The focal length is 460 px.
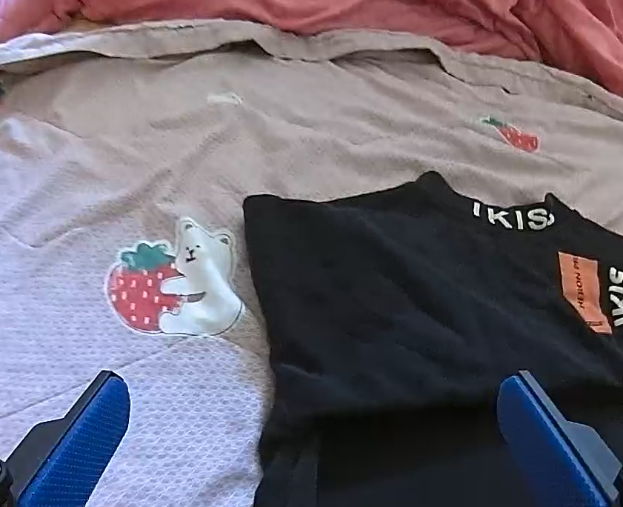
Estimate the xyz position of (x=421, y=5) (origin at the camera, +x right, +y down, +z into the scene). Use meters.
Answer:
(0.155, -0.350, 0.566)

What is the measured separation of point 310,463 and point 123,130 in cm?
31.3

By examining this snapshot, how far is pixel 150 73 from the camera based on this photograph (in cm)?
42.8

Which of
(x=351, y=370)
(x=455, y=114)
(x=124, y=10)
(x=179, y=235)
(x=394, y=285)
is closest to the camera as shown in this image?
(x=351, y=370)

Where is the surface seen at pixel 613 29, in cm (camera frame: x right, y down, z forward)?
(51.5, -38.2, 58.5)

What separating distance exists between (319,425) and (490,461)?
92 mm

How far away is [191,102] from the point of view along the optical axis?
407mm

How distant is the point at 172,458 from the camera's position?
0.196 m

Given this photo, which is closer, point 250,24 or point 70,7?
point 250,24

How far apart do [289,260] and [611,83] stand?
0.635 metres

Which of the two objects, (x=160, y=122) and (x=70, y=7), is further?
(x=70, y=7)

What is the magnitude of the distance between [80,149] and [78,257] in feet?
0.386

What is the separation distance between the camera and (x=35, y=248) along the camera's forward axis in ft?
0.886

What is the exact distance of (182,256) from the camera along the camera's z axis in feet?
0.941

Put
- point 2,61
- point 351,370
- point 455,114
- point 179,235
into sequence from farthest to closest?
point 455,114 > point 2,61 > point 179,235 > point 351,370

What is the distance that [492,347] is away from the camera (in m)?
0.241

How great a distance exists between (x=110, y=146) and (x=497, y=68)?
497 mm

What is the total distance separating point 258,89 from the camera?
439mm

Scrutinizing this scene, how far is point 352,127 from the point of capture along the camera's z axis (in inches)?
16.33

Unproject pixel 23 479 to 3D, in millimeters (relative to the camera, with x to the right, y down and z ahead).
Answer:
(-53, 41, 64)

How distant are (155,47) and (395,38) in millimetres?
284

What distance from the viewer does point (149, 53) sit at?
434mm

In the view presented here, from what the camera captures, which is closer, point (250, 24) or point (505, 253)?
point (505, 253)
